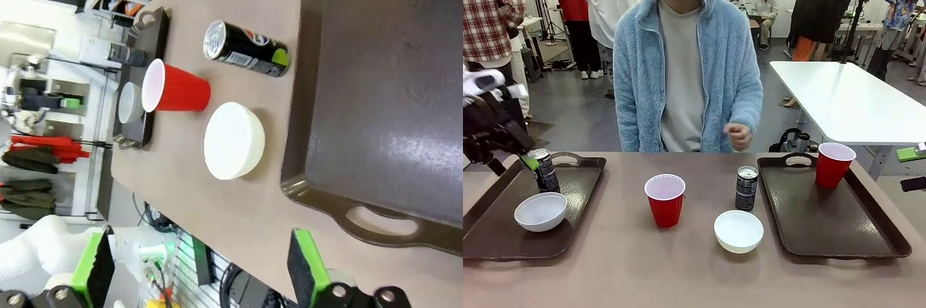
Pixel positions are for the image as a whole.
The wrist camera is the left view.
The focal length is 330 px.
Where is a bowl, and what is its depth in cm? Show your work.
Pixel: (235, 140)
Edge pixels: (234, 103), (234, 178)
Apparent span = 178 - 103 = 75 px
Actual span ≈ 10.8 cm
Depth = focal length * actual span / apparent span = 330 * 10.8 / 75 = 47.5 cm
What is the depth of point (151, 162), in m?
0.82
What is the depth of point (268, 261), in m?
0.44
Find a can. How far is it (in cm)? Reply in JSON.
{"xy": [245, 47], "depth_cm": 40.0}
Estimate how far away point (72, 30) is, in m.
3.68
